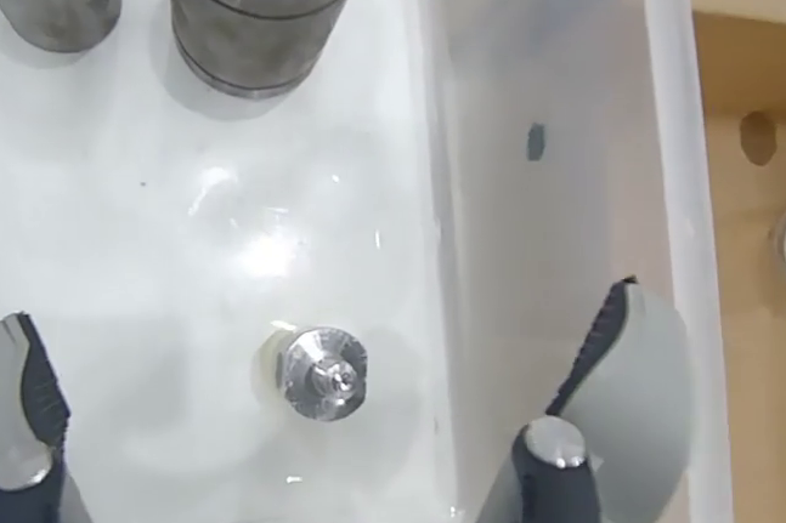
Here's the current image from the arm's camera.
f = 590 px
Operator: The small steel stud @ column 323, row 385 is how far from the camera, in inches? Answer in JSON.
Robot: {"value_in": 6.2}
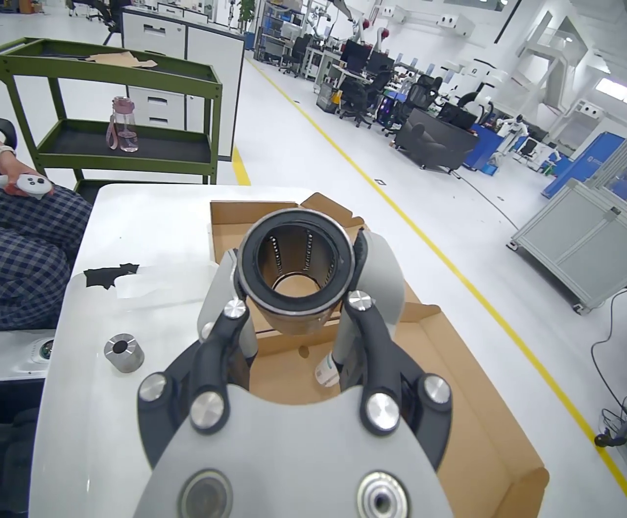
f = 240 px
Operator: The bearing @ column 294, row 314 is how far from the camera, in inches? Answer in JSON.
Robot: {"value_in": 3.8}
